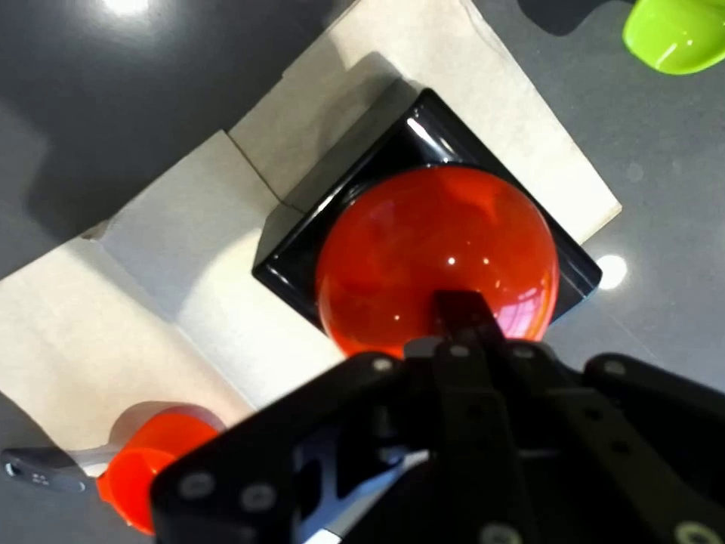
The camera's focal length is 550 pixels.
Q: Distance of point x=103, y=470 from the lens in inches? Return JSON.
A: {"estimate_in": 12.9}
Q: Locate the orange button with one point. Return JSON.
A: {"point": [429, 242]}
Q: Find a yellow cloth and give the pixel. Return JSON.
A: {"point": null}
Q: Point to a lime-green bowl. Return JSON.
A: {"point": [686, 35]}
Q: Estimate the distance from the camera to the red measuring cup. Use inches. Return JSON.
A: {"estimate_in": 11.6}
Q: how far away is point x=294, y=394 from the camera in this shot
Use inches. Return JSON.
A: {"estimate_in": 4.3}
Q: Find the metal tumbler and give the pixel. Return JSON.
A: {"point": null}
